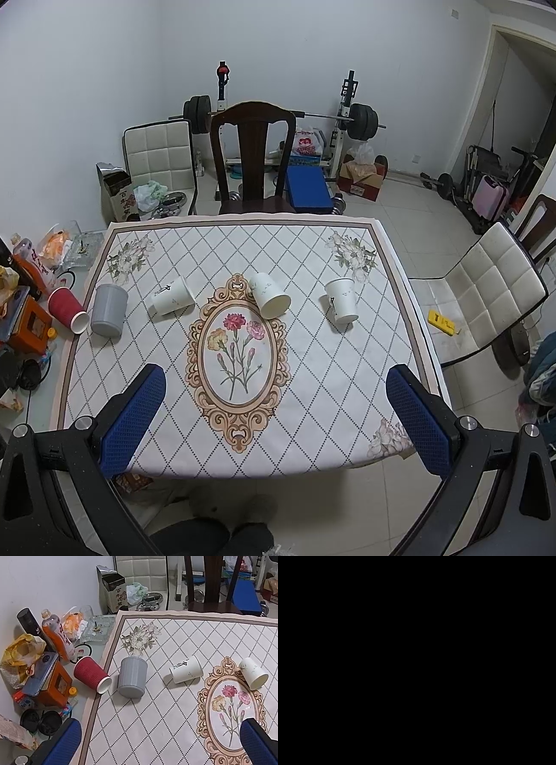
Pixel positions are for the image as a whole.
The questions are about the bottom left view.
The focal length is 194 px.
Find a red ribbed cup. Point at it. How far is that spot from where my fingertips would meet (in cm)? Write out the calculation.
Where the fingertips would meet: at (159, 712), depth ≈ 13.1 cm
Red ribbed cup: at (90, 674), depth ≈ 56.1 cm
Ahead = object depth - fingertip depth = 56.1 - 13.1 = 43.0 cm
Right of the fingertips ≈ -20.8 cm
Down from the fingertips ≈ 0.2 cm
Total distance = sqrt(ahead^2 + right^2 + down^2) = sqrt(43.0^2 + (-20.8)^2 + 0.2^2) = 47.8 cm
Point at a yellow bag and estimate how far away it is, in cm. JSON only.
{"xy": [23, 651], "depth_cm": 51.0}
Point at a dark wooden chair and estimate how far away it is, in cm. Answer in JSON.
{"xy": [213, 571], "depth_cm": 120.3}
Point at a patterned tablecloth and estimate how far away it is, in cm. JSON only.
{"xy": [158, 732], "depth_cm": 50.9}
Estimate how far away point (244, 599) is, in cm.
165.7
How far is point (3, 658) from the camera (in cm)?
45.0
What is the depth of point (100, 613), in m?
1.237
